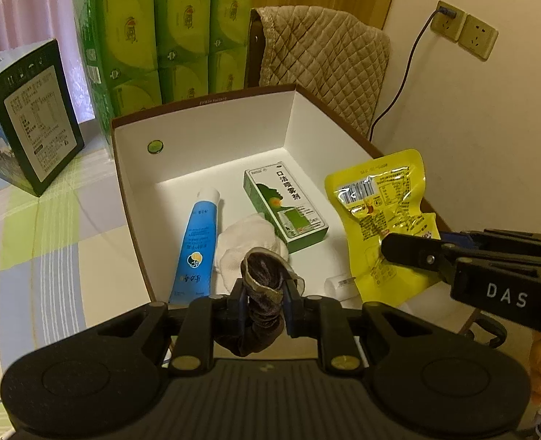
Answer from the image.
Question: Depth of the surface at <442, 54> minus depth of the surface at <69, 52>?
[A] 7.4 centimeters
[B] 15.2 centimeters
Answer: B

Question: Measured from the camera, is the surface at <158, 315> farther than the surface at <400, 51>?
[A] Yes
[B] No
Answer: B

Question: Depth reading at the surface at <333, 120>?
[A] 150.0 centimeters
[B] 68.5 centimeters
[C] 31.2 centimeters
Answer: C

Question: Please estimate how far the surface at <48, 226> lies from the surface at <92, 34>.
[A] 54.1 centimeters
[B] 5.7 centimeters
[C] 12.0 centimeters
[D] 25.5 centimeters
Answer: D

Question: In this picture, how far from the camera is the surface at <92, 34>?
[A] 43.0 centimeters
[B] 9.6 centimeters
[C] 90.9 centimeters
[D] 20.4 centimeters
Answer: D

